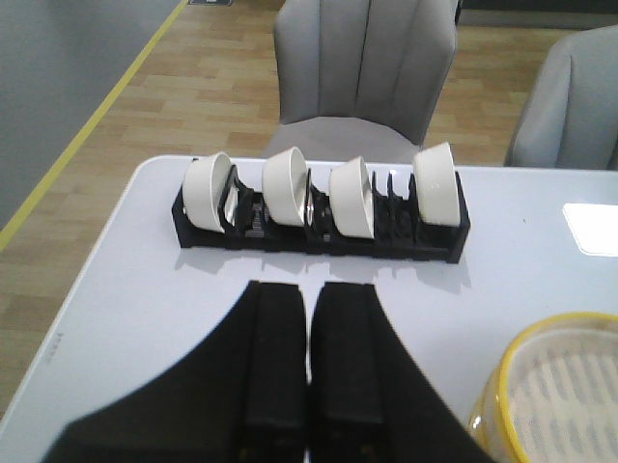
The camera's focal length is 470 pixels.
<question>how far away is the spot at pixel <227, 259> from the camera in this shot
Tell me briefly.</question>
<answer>Around 680 millimeters.</answer>
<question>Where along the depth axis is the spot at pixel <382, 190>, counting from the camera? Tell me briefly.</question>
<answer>786 millimeters.</answer>
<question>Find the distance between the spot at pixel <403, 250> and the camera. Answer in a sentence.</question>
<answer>Its depth is about 671 millimeters.</answer>
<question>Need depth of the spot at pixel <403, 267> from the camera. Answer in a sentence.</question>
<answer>The camera is 673 millimeters from the spot at pixel <403, 267>.</answer>
